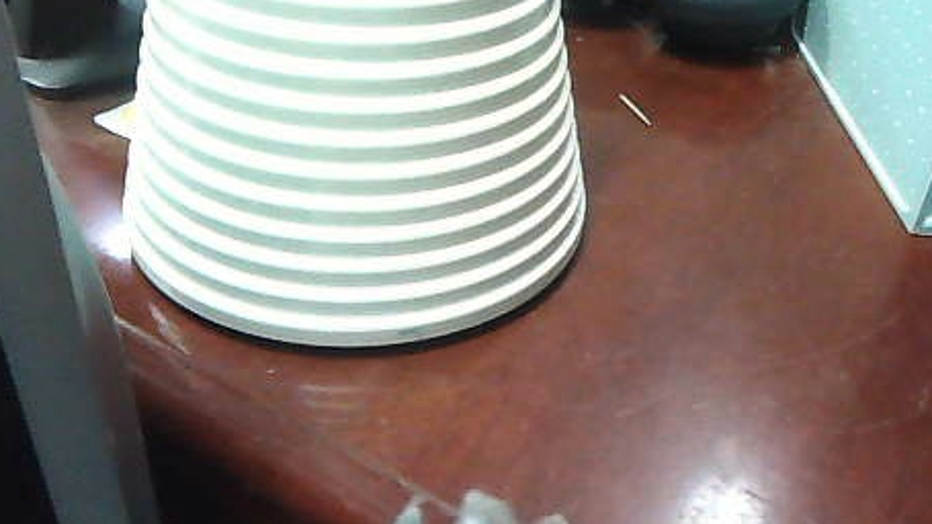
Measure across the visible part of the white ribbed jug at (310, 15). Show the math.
Actual size ≈ 12.7 cm
Endpoints: (144, 15), (558, 15)
Size in pixels = 558 − 144 = 414 px
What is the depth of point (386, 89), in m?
0.266
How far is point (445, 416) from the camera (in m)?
0.278
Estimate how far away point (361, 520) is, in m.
0.247
